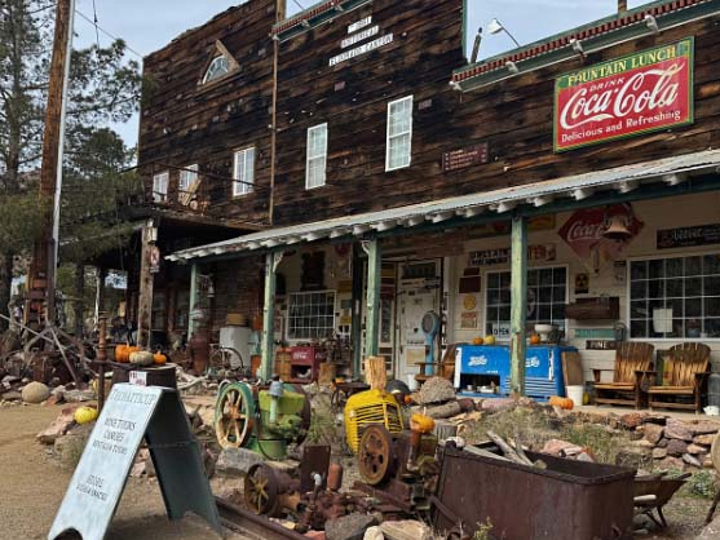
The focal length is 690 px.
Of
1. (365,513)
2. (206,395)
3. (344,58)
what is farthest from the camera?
(344,58)

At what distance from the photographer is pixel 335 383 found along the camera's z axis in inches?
439

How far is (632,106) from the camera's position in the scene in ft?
34.7

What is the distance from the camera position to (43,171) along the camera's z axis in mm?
16116

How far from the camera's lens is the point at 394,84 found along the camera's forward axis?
48.4 feet

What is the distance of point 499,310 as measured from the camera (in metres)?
12.6

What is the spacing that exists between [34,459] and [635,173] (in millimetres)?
7846

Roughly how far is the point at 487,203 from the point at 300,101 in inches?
343

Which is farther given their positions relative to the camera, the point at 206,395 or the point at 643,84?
the point at 206,395

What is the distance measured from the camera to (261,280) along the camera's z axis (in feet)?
57.4

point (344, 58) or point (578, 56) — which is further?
point (344, 58)

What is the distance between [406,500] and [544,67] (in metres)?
8.78

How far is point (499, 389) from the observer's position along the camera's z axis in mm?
11072

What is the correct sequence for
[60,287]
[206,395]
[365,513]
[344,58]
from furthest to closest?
[60,287] > [344,58] > [206,395] > [365,513]

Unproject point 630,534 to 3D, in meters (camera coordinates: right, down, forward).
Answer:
(1.76, 1.72, 4.34)

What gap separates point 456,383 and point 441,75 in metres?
6.10

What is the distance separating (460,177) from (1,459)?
8.73 metres

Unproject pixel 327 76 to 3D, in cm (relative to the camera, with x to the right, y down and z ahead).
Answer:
(-73, -448, 1650)

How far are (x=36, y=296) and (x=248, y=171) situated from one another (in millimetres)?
5944

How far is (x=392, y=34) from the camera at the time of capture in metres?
15.0

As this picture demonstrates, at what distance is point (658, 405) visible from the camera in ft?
30.7

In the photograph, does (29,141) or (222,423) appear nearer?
(222,423)

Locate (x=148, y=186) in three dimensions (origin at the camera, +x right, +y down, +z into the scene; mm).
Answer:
(-6274, -2461, 21386)
